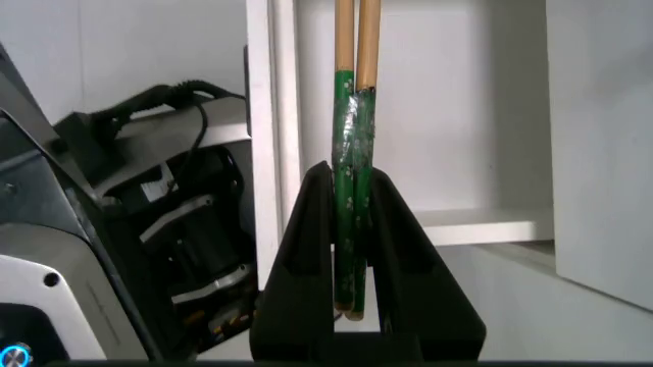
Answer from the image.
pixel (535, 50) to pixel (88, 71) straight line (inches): 36.3
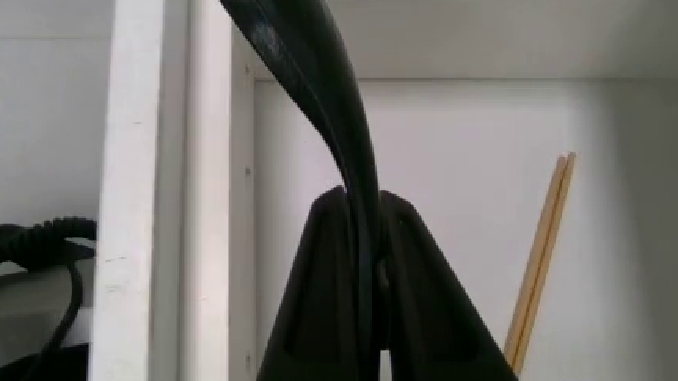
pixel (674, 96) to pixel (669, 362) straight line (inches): 7.7
